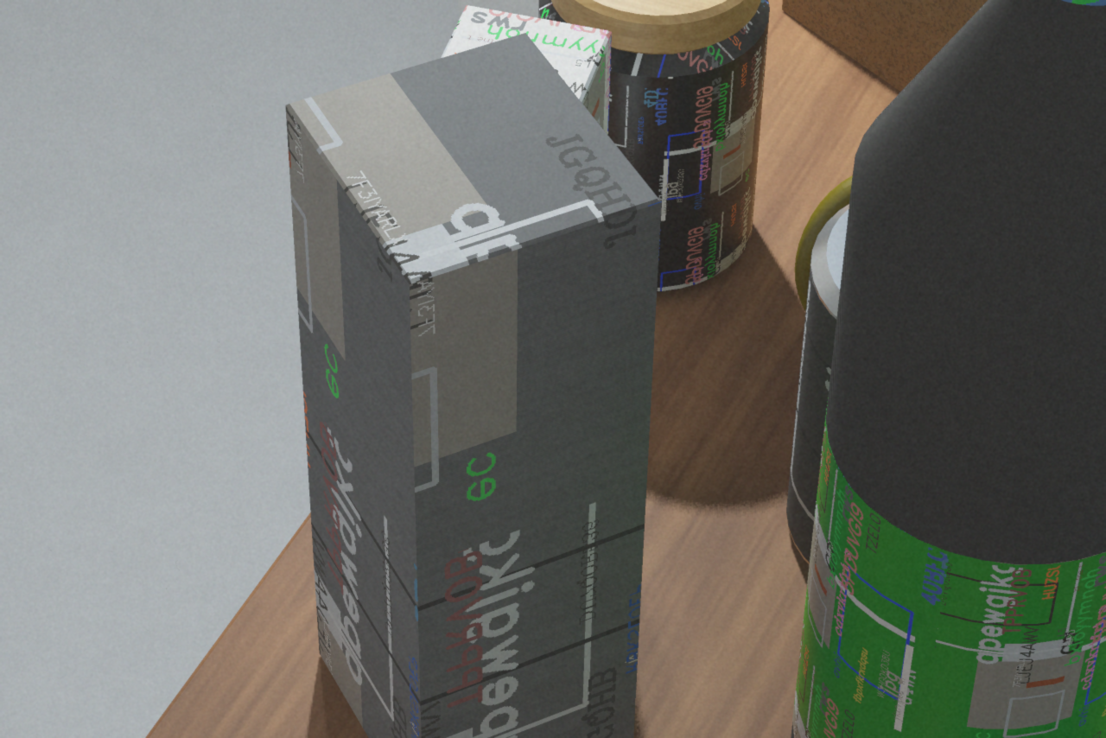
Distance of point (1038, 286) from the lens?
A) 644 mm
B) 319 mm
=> A
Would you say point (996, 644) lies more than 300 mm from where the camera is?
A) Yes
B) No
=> A
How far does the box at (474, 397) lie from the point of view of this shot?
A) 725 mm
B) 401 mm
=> A
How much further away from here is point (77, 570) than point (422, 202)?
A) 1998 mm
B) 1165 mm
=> B
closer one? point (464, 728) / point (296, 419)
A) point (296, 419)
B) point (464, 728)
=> B
